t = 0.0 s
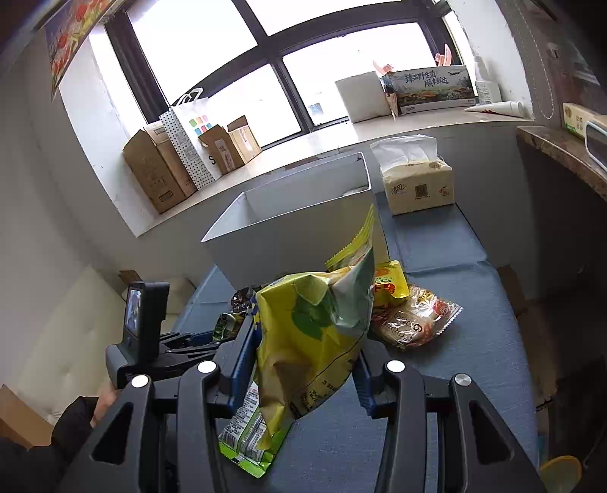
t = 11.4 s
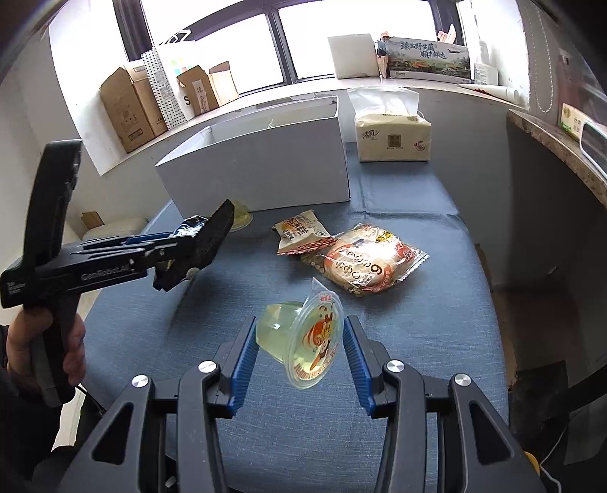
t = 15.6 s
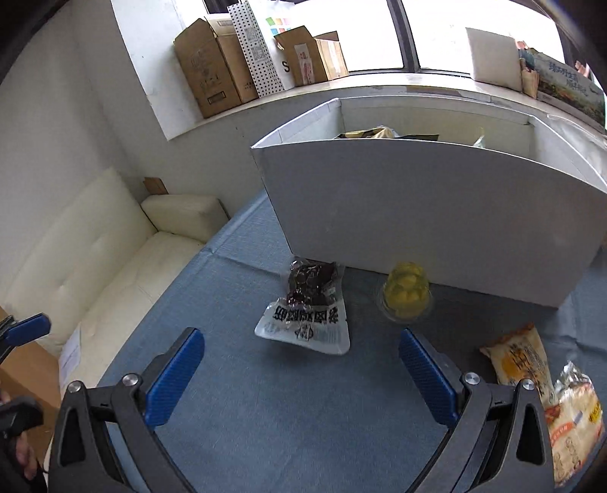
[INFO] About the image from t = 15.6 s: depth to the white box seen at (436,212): 126 millimetres.
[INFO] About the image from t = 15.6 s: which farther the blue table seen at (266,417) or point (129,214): Point (129,214).
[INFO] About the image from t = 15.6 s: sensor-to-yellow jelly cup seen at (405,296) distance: 159 millimetres.
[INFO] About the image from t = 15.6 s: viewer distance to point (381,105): 248 millimetres.
